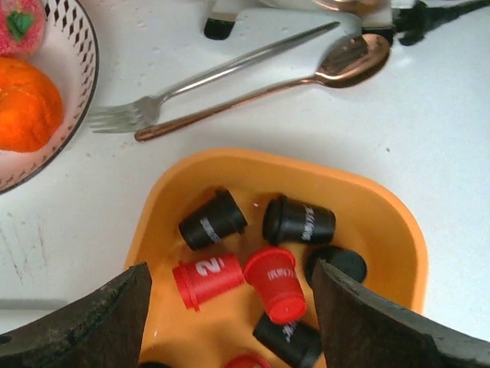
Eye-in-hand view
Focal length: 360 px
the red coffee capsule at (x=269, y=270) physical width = 2.6 cm
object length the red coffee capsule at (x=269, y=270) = 4.9 cm
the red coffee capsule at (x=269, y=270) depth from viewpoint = 22.8 cm
